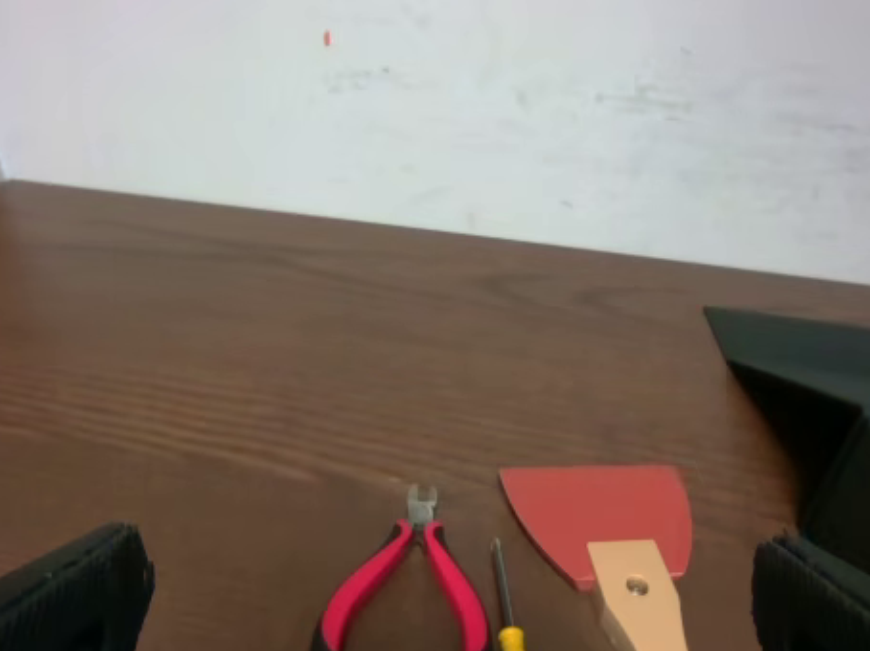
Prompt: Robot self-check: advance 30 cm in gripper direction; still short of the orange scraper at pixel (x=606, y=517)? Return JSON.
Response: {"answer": false}

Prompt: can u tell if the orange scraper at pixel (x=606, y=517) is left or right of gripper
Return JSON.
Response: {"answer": "right"}

